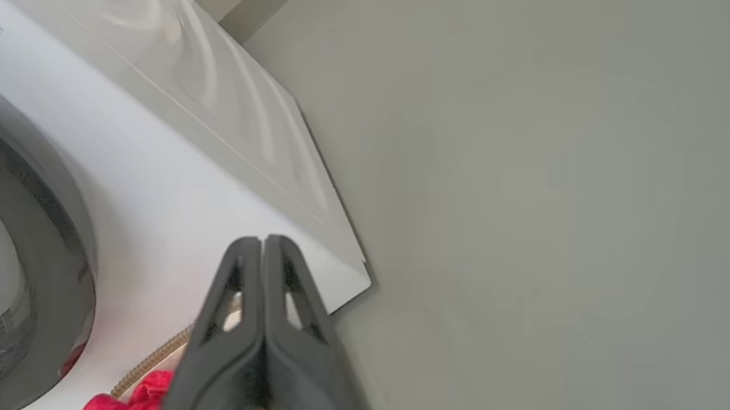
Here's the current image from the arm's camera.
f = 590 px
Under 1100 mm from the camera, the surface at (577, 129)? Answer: yes
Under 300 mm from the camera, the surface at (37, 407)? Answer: no
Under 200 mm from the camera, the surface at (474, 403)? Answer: no
